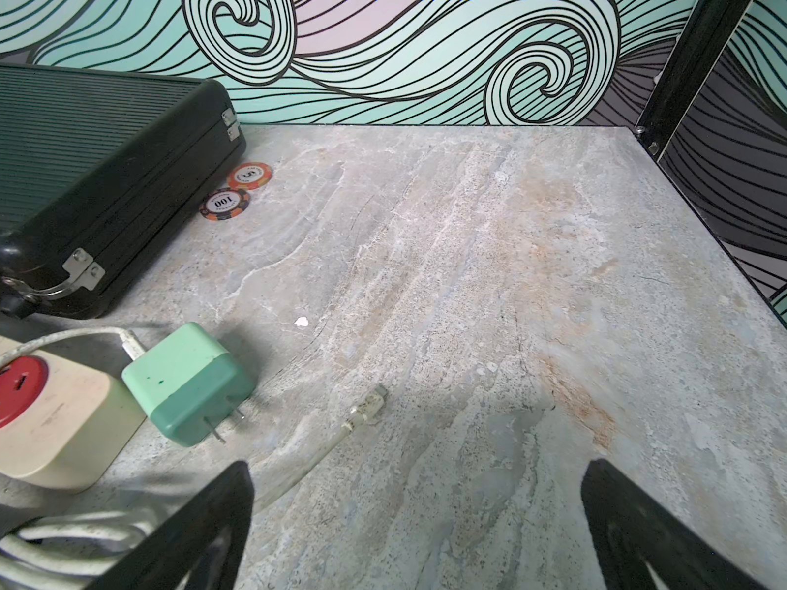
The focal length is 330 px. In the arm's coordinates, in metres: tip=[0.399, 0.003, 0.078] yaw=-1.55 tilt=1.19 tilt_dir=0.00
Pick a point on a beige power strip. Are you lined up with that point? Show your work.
Beige power strip: pixel (60, 443)
Where the gripper would land if it went straight down: (406, 528)
Error right in the picture: about -0.156 m
Error up in the picture: about 0.024 m
Picture right, in the arm's axes = (cos(yaw), sin(yaw)) = (cos(-1.55), sin(-1.55)) = (0.021, -1.000)
Picture up, in the arm's axes = (-sin(yaw), cos(yaw)) = (1.000, 0.021)
Move = error right * picture right + error up * picture up = -0.156 * (0.021, -1.000) + 0.024 * (1.000, 0.021) = (0.021, 0.157) m
New position = tip + move = (0.399, 0.003) + (0.021, 0.157) = (0.420, 0.160) m
Length of the move = sqrt(0.021^2 + 0.157^2) = 0.158 m
Lined up (within 0.02 m)? 0.158 >= 0.02, so no
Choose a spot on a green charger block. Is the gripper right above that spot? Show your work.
Green charger block: pixel (188, 384)
Where the gripper would land if it went straight down: (406, 528)
Error right in the picture: about -0.110 m
Error up in the picture: about 0.050 m
Picture right, in the arm's axes = (cos(yaw), sin(yaw)) = (cos(-1.55), sin(-1.55)) = (0.021, -1.000)
Picture up, in the arm's axes = (-sin(yaw), cos(yaw)) = (1.000, 0.021)
Move = error right * picture right + error up * picture up = -0.110 * (0.021, -1.000) + 0.050 * (1.000, 0.021) = (0.048, 0.111) m
New position = tip + move = (0.399, 0.003) + (0.048, 0.111) = (0.447, 0.114) m
Length of the move = sqrt(0.048^2 + 0.111^2) = 0.121 m
Lined up (within 0.02 m)? 0.121 >= 0.02, so no
